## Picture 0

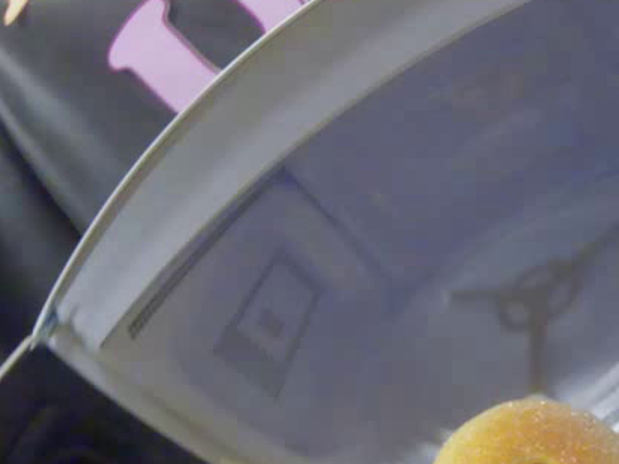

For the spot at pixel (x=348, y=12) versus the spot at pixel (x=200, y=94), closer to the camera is the spot at pixel (x=348, y=12).
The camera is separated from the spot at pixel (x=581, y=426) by 10.7 cm.
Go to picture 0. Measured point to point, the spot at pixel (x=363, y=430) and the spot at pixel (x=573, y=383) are 13.3 cm apart.
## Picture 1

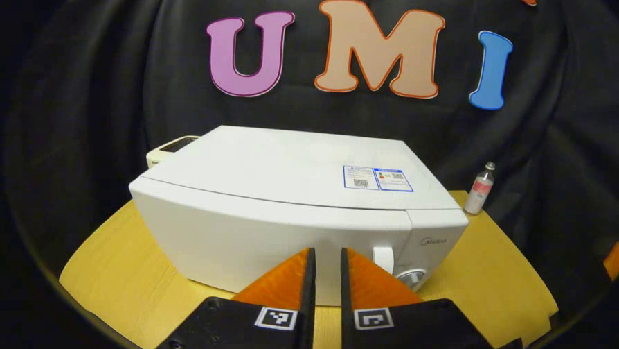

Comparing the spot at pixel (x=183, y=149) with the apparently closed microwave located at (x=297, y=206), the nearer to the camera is the apparently closed microwave located at (x=297, y=206).
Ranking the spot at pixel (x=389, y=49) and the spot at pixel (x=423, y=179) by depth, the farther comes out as the spot at pixel (x=389, y=49).
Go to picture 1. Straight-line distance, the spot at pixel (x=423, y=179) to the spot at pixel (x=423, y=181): 0.5 cm.
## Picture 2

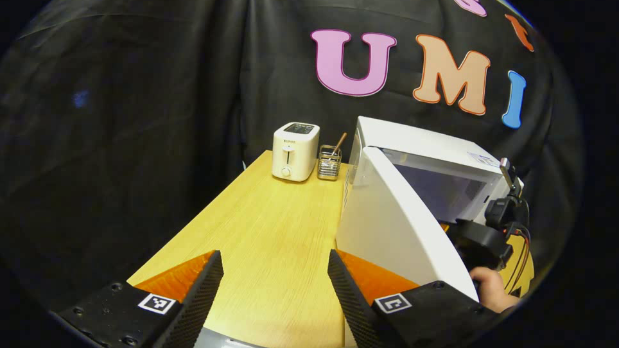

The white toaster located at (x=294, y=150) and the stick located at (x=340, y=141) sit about 21.7 cm from each other.
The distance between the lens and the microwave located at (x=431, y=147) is 37.1 cm.
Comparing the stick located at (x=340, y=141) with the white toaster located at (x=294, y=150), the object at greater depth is the stick.
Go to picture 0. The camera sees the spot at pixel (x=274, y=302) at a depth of 34.1 cm.
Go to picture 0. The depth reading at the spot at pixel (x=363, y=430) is 26.4 cm.
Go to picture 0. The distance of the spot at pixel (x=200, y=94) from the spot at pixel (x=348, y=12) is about 4.9 cm.
